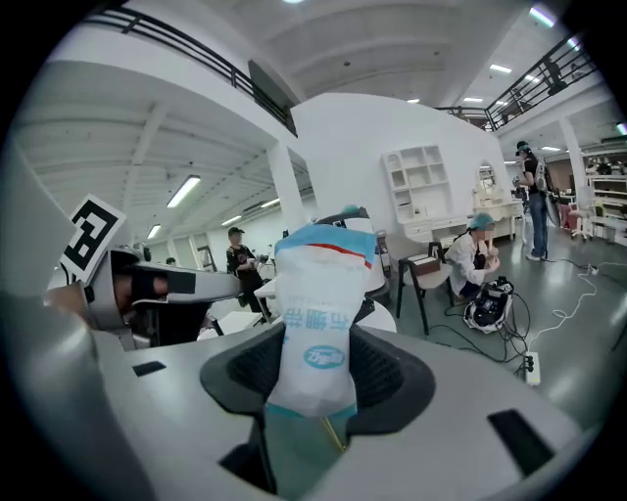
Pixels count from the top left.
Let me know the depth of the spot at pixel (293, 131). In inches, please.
approximately 117.9 in
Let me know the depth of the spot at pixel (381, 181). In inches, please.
approximately 100.6 in
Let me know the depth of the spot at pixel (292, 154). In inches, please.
approximately 101.5 in
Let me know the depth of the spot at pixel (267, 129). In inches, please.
approximately 69.7 in
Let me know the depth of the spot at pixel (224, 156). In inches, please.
approximately 88.4 in
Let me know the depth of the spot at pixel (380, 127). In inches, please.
approximately 90.7 in
